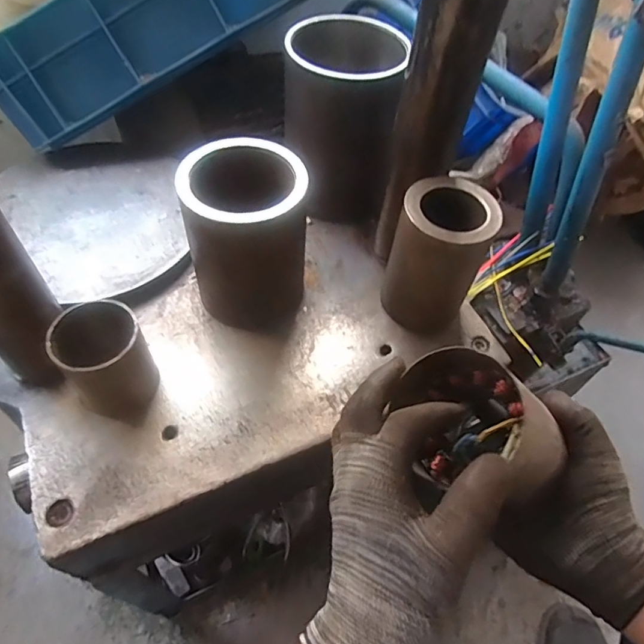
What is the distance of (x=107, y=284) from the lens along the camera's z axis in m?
0.499

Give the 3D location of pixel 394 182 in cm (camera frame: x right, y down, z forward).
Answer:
(7.5, -14.4, 49.7)

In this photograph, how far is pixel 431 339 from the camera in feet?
1.679

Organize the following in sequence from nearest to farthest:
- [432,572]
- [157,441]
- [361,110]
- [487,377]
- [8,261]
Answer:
[432,572] < [487,377] < [8,261] < [157,441] < [361,110]

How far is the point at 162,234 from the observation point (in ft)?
1.784

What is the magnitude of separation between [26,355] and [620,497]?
48.8cm

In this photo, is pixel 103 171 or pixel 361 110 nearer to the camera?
pixel 361 110

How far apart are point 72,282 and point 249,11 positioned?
1.230ft

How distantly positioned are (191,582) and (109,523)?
41.9cm

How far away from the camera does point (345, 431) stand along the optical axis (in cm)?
32.0

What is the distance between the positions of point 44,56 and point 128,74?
0.087m

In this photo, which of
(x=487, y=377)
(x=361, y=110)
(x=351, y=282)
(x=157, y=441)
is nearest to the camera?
(x=487, y=377)

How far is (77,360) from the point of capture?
39.9cm

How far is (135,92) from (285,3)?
208 millimetres

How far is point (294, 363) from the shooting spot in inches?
19.06

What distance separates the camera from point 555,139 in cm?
54.8

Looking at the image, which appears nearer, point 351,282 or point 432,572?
point 432,572

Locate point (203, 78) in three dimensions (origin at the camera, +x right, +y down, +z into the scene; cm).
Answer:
(-18.6, -38.2, 75.3)

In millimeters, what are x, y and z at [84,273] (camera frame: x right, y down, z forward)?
(-250, -51, 507)

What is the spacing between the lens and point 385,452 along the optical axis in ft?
0.943

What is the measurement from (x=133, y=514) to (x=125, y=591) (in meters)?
0.183

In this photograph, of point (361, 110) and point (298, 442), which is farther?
point (361, 110)

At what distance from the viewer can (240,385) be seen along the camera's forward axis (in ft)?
1.525
